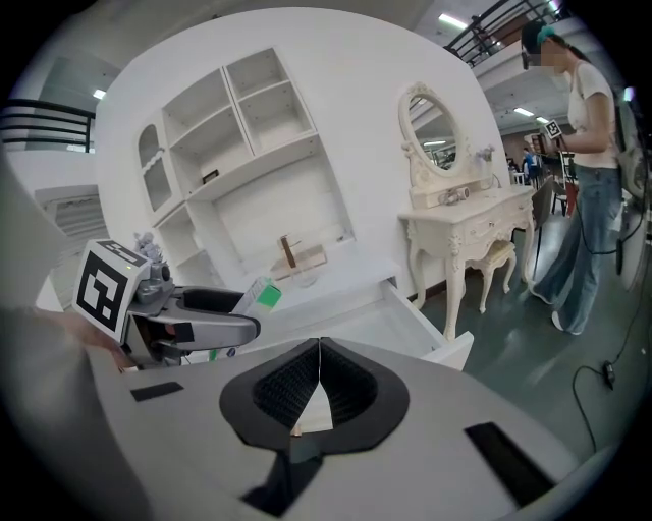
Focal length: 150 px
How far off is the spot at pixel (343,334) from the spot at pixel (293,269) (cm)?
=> 22.2 cm
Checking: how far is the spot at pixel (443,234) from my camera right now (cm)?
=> 58.9 cm
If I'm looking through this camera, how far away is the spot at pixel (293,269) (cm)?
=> 39.6 cm
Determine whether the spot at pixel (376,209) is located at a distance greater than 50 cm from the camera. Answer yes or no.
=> yes
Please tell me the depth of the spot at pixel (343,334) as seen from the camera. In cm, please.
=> 39.2 cm
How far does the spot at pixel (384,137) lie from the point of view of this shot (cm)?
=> 72.2 cm
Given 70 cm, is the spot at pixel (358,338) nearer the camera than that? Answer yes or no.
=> yes
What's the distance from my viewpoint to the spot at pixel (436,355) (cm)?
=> 15.5 cm
